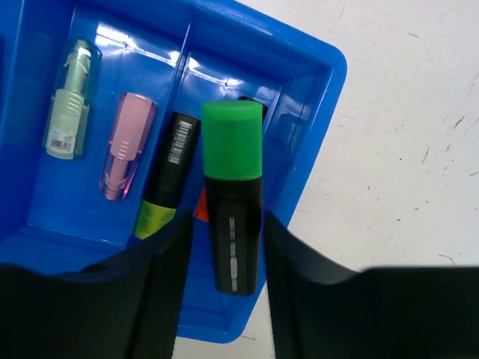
Q1. Is the fingertip distance to the blue tray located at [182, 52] shorter than 200 millimeters? Answer in JSON.
A1. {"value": true}

Q2. If the hand keeps moving straight where it points, how far until the fingertips are level with the yellow-ended highlighter located at [168, 172], in millimetres? Answer in JSON.
A2. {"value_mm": 66}

Q3. Distance the end effector must still advance to come level with the green highlighter located at [232, 125], in millimetres? Answer in JSON.
A3. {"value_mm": 8}

Q4. Which way should I jog the tool to line it up with the yellow-ended highlighter located at [168, 172], left or right? Answer in JSON.
A4. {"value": "left"}

Q5. How much do the fingers need to go left or right to get in line with the green highlighter located at [232, 125], in millimetres? Answer in JSON. Count right as positive.
A5. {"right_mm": 3}

